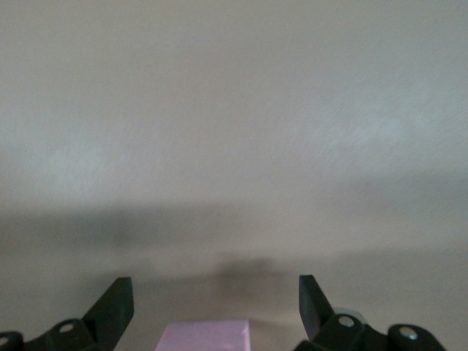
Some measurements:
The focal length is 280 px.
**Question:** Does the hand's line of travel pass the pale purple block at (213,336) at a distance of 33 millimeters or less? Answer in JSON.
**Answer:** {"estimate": false}

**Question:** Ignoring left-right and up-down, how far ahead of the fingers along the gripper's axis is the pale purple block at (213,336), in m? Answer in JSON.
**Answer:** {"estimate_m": 0.028}

